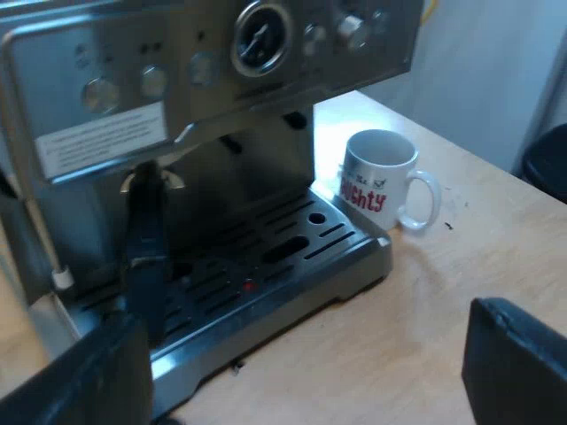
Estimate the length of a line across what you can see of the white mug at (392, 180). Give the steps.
Actual size ≈ 10.7 cm
Endpoints: (342, 174), (439, 187)
Size in pixels = √((439 − 342)² + (187 − 174)²) = 98 px
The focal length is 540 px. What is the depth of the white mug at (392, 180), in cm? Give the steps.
Distance from the camera = focal length × actual size ÷ size in pixels = 540 × 10.7 ÷ 98 = 59.0 cm
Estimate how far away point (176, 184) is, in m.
0.417
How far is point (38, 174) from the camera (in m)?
0.278
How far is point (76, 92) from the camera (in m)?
0.269
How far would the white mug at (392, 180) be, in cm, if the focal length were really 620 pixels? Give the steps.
Distance from the camera = focal length × actual size ÷ size in pixels = 620 × 10.7 ÷ 98 = 67.7 cm
